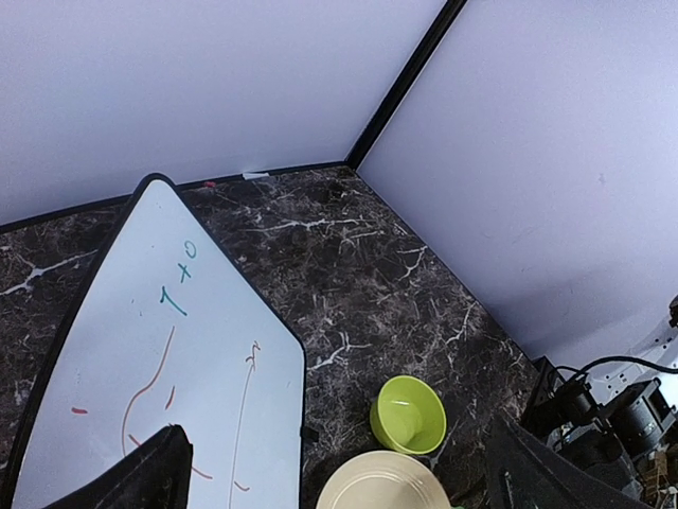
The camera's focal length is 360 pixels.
In which direction and by how much should the end effector translate sideways to align with the whiteboard seen at (173, 339), in mm?
114 millimetres left

How far does the hand need to go straight ahead to be even with the whiteboard seen at (173, 339), in mm?
roughly 130 millimetres

